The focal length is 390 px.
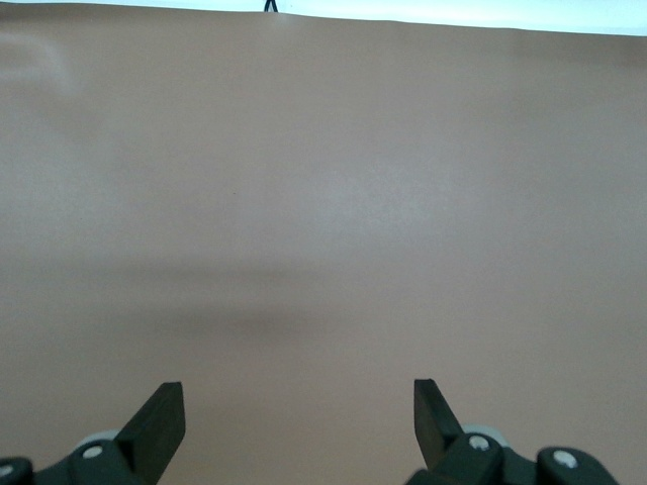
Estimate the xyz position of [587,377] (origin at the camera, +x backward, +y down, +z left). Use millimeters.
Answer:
(-637, 219, -430)

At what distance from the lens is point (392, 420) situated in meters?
0.630

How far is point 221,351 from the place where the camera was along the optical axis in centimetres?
62.6

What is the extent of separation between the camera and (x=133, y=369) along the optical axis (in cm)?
62.0

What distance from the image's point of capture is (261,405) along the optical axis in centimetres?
62.6

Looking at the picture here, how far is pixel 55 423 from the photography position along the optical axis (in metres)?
0.614

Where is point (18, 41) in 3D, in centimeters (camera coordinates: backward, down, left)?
(-61.0, -31.7, 48.2)

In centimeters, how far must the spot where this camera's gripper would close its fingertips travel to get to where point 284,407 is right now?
50.8

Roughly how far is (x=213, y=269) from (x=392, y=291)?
11.35 inches

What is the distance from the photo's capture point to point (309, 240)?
0.626m

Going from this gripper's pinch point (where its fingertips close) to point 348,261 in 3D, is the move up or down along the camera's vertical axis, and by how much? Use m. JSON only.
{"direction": "up", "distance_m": 0.032}

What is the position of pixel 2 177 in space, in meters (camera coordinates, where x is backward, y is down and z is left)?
(-0.614, -0.106, 0.513)

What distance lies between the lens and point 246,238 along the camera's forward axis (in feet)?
2.046

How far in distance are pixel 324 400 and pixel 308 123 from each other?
17.46 inches

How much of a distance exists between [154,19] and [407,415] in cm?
75.0

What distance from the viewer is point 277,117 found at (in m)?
0.618

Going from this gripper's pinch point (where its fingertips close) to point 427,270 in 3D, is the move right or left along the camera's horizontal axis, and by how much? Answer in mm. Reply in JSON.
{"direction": "right", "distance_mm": 173}

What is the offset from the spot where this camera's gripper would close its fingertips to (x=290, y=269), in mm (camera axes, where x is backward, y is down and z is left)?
(-462, -20, 46)

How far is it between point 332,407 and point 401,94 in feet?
1.687

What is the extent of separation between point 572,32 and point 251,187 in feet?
1.884

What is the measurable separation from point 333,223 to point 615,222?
1.509 ft

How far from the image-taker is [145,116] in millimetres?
616
